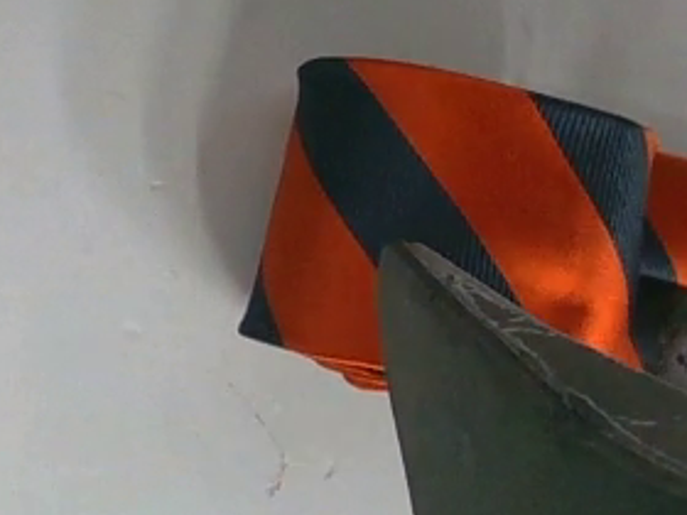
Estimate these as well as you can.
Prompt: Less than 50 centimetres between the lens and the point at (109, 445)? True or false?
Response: true

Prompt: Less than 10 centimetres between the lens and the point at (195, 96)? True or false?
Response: false

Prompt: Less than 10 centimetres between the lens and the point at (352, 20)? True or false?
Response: false

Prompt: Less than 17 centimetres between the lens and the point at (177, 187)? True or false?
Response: false

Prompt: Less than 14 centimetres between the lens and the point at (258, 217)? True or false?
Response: false

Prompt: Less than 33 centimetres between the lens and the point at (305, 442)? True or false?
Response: true

